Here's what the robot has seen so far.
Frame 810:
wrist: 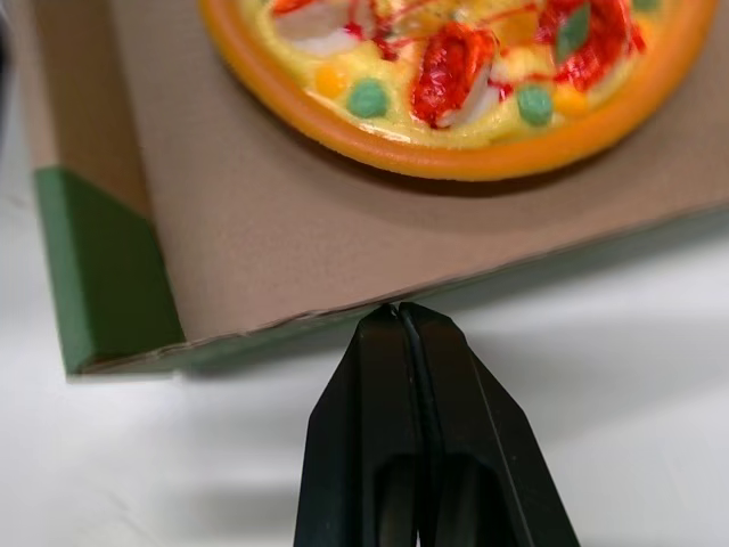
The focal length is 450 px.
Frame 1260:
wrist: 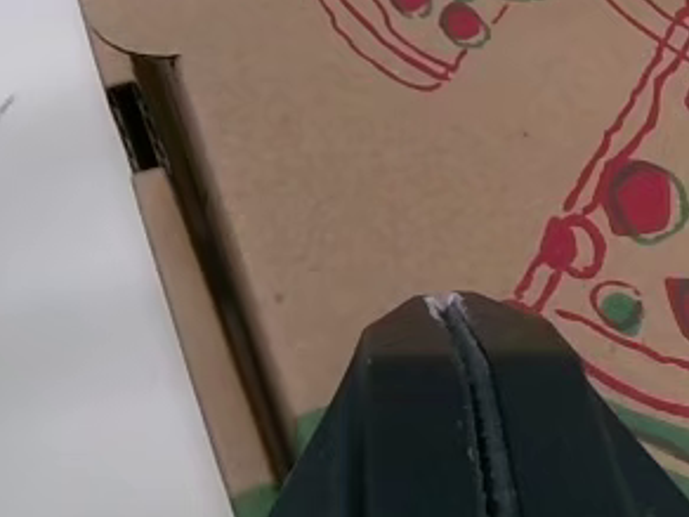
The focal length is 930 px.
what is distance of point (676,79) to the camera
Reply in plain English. The depth of point (676,79) is 12.8 cm.
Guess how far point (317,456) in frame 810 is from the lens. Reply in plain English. The z-distance from the camera to point (317,456) in frame 810 is 6.1 cm.
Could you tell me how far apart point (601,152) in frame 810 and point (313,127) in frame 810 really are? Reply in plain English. Measured point to point, point (601,152) in frame 810 and point (313,127) in frame 810 are 9.2 cm apart.
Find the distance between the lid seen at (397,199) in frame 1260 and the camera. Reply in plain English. The image puts the lid seen at (397,199) in frame 1260 at a depth of 11.5 cm.
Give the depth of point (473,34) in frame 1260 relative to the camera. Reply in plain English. In camera coordinates, point (473,34) in frame 1260 has a depth of 13.4 cm.
